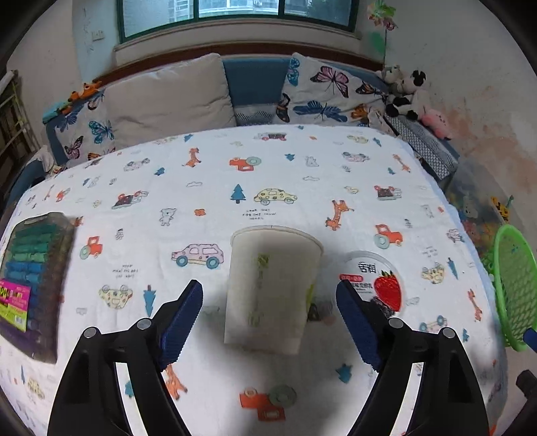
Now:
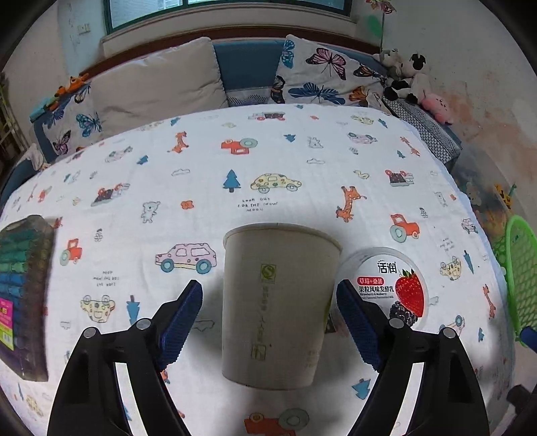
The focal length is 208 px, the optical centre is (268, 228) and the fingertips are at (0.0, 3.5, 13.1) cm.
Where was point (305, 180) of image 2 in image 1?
[300, 194]
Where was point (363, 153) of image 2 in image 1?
[355, 170]
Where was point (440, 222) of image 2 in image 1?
[425, 232]
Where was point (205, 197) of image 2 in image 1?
[215, 207]
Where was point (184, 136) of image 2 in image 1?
[197, 152]
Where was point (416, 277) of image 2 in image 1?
[394, 278]
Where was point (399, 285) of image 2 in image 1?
[377, 283]
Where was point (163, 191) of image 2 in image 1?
[179, 199]
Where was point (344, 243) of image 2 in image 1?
[331, 248]
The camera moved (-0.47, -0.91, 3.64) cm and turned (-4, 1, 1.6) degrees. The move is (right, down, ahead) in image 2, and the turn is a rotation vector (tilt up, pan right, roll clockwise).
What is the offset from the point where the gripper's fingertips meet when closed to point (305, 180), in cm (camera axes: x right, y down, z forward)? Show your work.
Match in image 1: (300, 194)
Lens distortion: small
Without the rotation = (300, 194) rotated by (4, -1, -1.6) degrees = (296, 178)
Shift in x = 296 - 305 = -9 px, too small to triangulate
Estimated depth: about 21.4 cm
Right of the camera: about 4.0 cm
Down from the camera: about -5.1 cm
Offset = (right, down, depth) - fingertips = (4.0, -5.1, 21.4) - (0.0, 3.5, 13.1) = (4.0, -8.6, 8.3) cm
Between the fingers? no
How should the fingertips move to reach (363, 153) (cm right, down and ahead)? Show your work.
Match in image 1: (355, 170)
Lens distortion: too large to triangulate
Estimated depth: about 25.1 cm
Right of the camera: about 13.2 cm
Down from the camera: about -10.3 cm
Offset = (right, down, depth) - fingertips = (13.2, -10.3, 25.1) - (0.0, 3.5, 13.1) = (13.2, -13.8, 12.0) cm
Between the fingers? no
